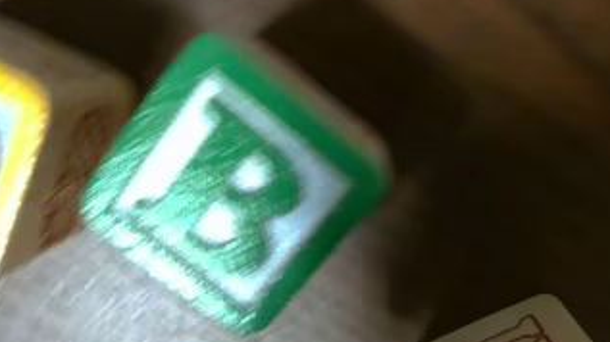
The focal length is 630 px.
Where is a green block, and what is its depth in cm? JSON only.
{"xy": [239, 179], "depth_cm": 8.0}
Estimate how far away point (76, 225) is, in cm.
10.3
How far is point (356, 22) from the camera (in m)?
0.10
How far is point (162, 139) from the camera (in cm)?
7.8
